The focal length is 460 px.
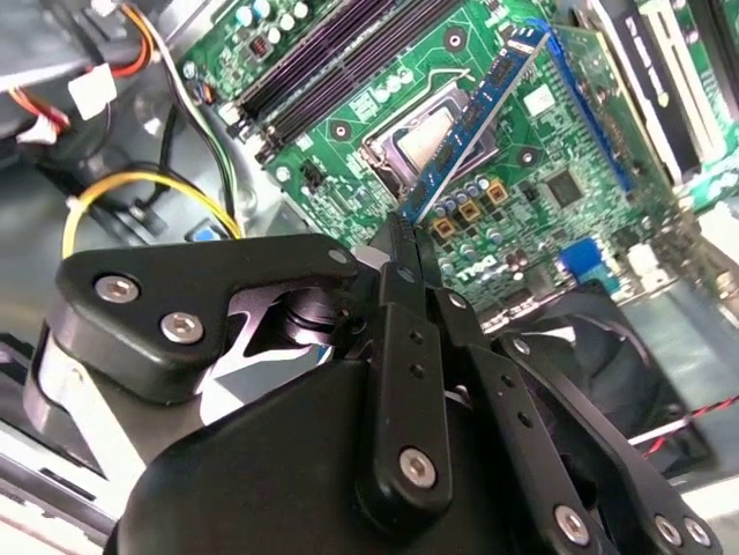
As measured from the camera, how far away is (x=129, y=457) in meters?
0.07

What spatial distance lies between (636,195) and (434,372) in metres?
0.22

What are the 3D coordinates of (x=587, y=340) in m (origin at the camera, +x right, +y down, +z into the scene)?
(0.107, 0.033, 0.223)

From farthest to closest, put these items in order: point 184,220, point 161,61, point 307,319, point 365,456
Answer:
point 184,220
point 161,61
point 307,319
point 365,456

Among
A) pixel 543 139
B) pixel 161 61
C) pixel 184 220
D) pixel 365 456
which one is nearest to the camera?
pixel 365 456

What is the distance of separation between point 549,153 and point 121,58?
22.3 centimetres

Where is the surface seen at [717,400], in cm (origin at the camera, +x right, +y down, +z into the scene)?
(14.4, 5.2, 18.6)

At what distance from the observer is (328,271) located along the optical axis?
11.0 centimetres

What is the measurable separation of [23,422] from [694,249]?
30.2 cm

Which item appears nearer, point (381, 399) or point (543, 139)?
point (381, 399)

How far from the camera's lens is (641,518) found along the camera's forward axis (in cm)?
8.1

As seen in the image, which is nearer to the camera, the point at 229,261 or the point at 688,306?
the point at 229,261

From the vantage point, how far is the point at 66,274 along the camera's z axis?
0.07 metres

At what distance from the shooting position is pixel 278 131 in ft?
0.83

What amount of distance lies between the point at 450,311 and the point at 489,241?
0.576 ft

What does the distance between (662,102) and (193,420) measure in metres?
0.19

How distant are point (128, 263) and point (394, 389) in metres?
0.05

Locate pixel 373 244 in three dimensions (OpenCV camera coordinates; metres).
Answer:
(0.002, -0.010, 0.165)

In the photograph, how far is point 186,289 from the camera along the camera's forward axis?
0.270ft

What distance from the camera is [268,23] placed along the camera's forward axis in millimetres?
227

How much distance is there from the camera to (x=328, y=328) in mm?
115

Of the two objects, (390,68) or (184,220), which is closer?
(390,68)

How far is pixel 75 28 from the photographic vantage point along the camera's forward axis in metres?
0.18
